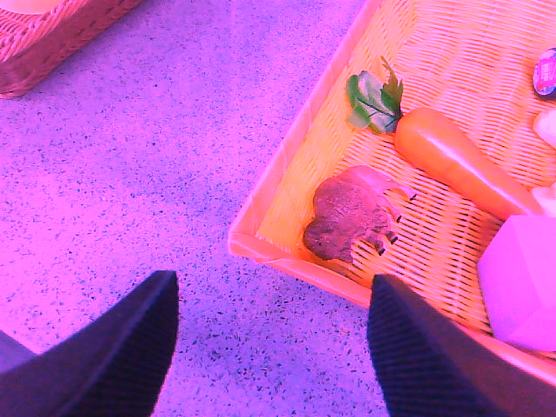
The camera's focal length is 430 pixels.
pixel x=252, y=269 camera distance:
30 centimeters
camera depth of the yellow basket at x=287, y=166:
26 centimeters
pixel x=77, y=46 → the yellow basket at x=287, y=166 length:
27 centimeters
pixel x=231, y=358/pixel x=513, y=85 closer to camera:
pixel x=231, y=358
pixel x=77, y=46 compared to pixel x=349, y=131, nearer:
pixel x=349, y=131
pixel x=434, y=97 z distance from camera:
40 centimeters
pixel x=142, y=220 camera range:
32 centimeters
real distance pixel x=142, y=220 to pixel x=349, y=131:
18 centimeters
